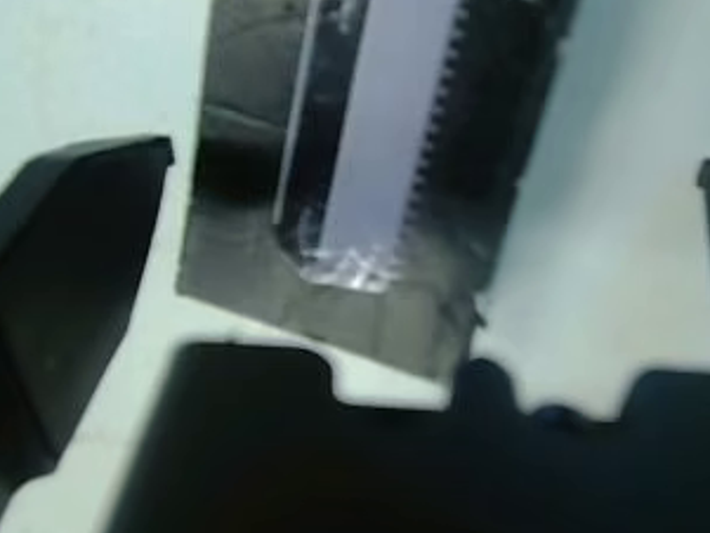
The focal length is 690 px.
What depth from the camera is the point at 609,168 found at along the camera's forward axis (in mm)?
132

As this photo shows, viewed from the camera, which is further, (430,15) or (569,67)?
(569,67)

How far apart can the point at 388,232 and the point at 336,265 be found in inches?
0.43

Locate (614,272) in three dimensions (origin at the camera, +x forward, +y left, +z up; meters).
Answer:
(0.139, -0.054, -0.001)

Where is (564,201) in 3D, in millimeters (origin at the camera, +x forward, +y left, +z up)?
(137, -42, 13)

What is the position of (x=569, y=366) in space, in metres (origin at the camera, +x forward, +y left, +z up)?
(0.150, -0.047, -0.022)

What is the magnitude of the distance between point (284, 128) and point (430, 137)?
0.023 meters

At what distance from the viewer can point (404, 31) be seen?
98 mm

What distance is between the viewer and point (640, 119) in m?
0.126

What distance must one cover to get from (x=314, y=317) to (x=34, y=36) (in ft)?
0.319

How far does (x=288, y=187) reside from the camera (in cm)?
11.2

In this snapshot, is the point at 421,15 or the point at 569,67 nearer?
the point at 421,15

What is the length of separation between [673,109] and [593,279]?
1.50 inches

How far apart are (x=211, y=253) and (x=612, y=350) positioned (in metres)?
0.085

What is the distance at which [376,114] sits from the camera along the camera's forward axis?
10.4 centimetres

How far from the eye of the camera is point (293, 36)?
10.3cm

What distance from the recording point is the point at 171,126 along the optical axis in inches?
6.24

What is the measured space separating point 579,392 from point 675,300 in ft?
0.099

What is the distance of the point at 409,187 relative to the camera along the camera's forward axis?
0.349ft

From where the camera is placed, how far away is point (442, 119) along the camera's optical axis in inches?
4.00
